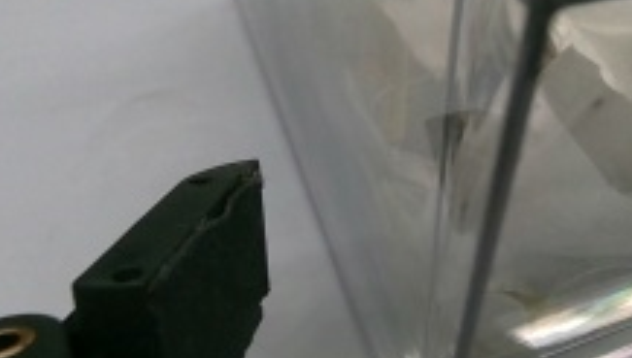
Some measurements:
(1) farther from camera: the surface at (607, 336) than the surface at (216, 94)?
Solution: Nope
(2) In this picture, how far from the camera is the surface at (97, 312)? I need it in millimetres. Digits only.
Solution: 68
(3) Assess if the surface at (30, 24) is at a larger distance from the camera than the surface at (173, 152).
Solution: Yep
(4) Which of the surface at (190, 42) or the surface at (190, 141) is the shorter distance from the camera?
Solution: surface at (190, 141)
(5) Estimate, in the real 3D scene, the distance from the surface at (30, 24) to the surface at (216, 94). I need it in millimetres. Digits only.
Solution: 75
